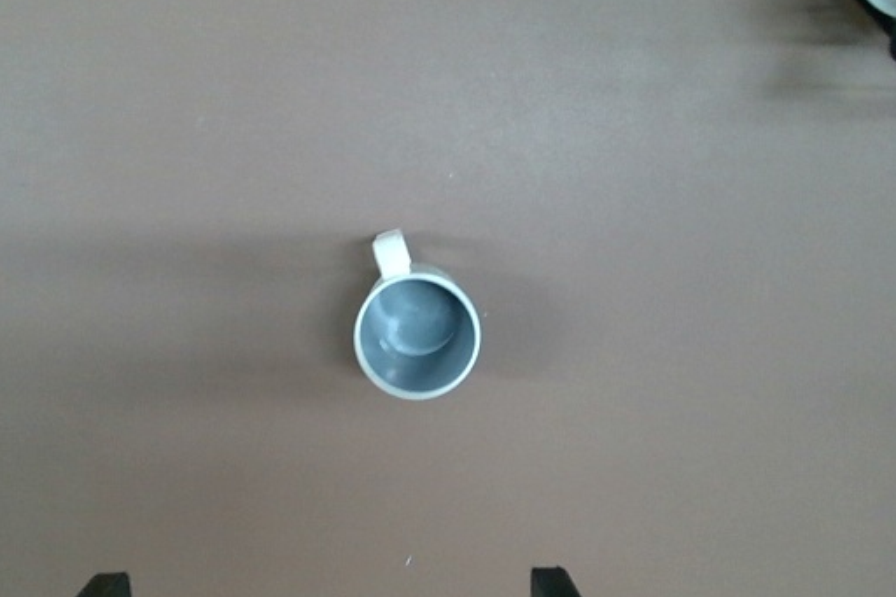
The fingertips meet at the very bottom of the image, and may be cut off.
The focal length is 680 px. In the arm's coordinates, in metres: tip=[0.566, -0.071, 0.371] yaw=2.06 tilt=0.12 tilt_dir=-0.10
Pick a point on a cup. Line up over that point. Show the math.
Cup: pixel (419, 323)
Going straight down, the gripper lands at: (390, 309)
Error right in the image ≈ 0.022 m
Error up in the image ≈ -0.010 m
Image right, in the arm's axes = (cos(yaw), sin(yaw)) = (cos(2.06), sin(2.06)) = (-0.470, 0.883)
Image up, in the arm's axes = (-sin(yaw), cos(yaw)) = (-0.883, -0.470)
Move = error right * image right + error up * image up = 0.022 * (-0.470, 0.883) + (-0.010) * (-0.883, -0.470) = (-0.002, 0.024) m
Goal = tip + move = (0.566, -0.071) + (-0.002, 0.024) = (0.564, -0.047) m
Distance to move = sqrt((-0.002)^2 + 0.024^2) = 0.024 m
Already lined up (within 0.02 m)? 0.024 >= 0.02, so no
